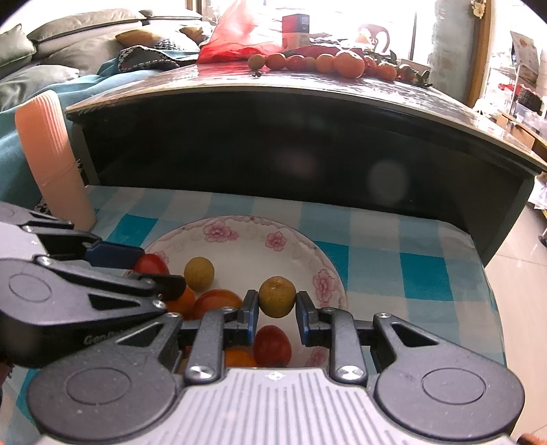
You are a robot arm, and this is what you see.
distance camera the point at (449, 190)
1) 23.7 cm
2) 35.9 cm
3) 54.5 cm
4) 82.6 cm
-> 1
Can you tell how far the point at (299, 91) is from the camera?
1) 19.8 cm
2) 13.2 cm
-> 1
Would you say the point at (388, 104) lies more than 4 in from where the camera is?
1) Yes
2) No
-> 1
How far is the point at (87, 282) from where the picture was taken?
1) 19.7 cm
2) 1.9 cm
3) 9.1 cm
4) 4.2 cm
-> 3
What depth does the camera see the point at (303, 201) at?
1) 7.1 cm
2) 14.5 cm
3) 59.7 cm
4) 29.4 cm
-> 4
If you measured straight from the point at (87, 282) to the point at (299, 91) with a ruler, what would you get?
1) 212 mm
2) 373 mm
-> 1
